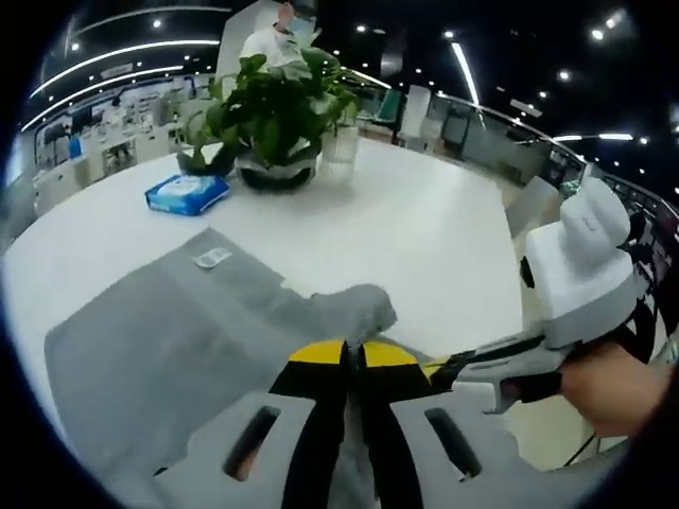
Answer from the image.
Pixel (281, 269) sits 10 in from the camera.
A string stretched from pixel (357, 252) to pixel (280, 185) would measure 9 in.
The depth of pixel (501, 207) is 28 in.
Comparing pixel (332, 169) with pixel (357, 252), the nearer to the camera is pixel (357, 252).
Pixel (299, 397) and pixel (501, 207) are 36 in apart.
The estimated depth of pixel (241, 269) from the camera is 10 in.
